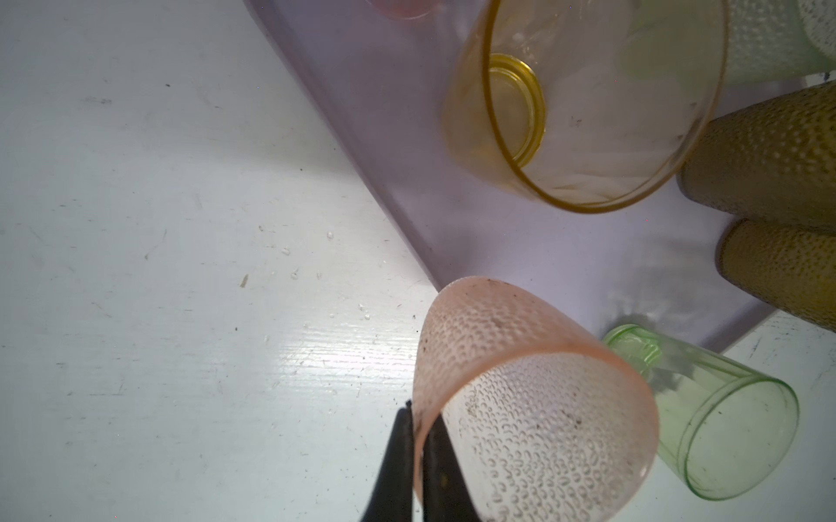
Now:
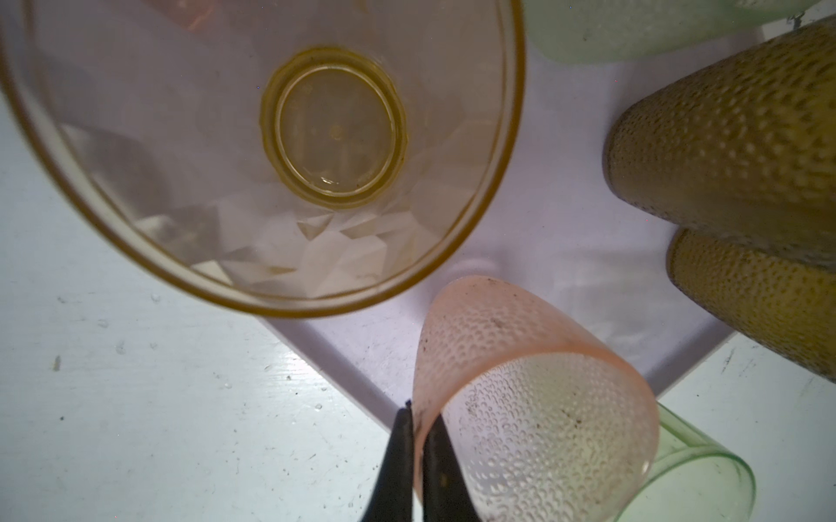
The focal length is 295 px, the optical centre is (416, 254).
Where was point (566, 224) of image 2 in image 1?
[645, 212]
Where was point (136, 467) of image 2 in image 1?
[284, 379]
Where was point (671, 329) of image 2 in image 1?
[714, 313]
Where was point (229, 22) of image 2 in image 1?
[434, 29]
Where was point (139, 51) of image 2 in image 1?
[369, 42]
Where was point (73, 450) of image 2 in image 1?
[241, 356]
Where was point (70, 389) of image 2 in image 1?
[253, 302]
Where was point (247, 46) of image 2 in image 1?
[442, 47]
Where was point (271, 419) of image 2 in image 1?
[395, 351]
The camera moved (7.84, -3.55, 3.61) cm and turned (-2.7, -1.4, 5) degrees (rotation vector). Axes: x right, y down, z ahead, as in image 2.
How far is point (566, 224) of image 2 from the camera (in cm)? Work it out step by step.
Match in image 1: (645, 212)
Lens distortion: small
Without the rotation = (645, 212) rotated by (2.7, 1.4, -5) degrees = (654, 176)
Parallax in x = 654 - 566 = 88 px
Pixels from centre = 654 - 416 = 238 px
Depth = (focal length * move right - pixels from centre * move ahead) / parallax = (295 * 7.84 - 238 * 3.61) / 88 = (2312.8 - 859.18) / 88 = 1453.62 / 88 = 16.5 cm
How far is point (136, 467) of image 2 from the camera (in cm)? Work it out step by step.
Match in image 1: (284, 379)
Lens distortion: small, but non-square pixels can throw off triangulation
Depth ≈ 16.0 cm
